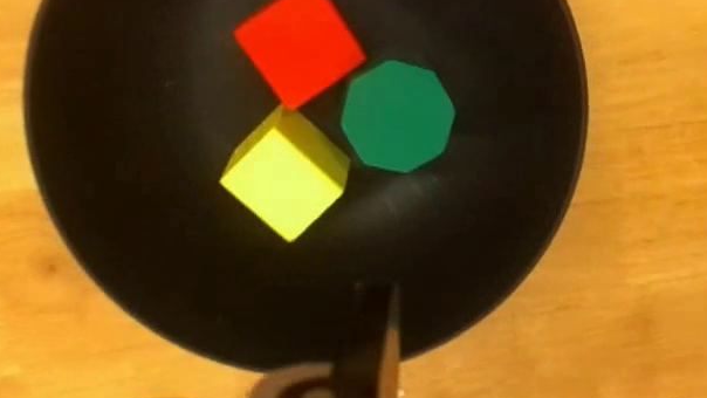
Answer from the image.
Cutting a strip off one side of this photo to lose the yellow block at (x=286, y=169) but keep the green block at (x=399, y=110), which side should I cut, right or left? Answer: left
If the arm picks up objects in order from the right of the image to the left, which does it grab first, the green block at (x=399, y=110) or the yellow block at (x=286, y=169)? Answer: the green block
